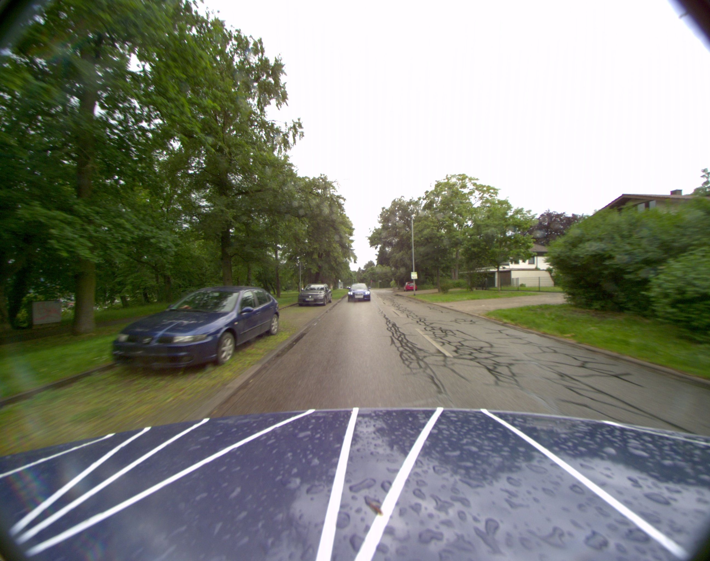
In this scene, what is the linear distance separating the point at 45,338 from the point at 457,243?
2790 centimetres

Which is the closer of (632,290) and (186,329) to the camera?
(186,329)

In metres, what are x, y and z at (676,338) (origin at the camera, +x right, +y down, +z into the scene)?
(7.06, 1.22, 5.51)

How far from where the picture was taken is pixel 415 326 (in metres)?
8.88

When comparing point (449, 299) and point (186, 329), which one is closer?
point (186, 329)

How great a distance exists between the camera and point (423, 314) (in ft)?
41.3

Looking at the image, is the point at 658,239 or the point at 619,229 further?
the point at 619,229

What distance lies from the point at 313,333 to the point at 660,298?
8.90 meters

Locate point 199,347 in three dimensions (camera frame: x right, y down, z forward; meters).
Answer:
(-2.63, 1.08, 4.18)

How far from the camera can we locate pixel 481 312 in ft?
42.0

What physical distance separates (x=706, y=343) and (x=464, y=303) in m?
11.9

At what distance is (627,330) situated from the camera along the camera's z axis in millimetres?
7030

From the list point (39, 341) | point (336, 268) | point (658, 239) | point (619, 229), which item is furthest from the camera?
point (336, 268)

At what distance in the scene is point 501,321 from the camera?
383 inches

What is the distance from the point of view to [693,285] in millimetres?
5105

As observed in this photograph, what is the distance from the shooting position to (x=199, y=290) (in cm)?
3895

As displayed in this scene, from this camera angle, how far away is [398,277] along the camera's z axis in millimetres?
57050

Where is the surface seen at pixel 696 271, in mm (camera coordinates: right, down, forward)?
(7349, -249, 5384)

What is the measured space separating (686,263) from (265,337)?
1085 centimetres

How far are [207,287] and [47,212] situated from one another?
35.8m

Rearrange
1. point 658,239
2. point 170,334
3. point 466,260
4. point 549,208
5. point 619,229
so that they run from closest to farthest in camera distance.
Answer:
1. point 170,334
2. point 658,239
3. point 619,229
4. point 466,260
5. point 549,208

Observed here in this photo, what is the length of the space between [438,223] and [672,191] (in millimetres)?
23942

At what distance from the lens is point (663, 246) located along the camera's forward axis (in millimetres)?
6351
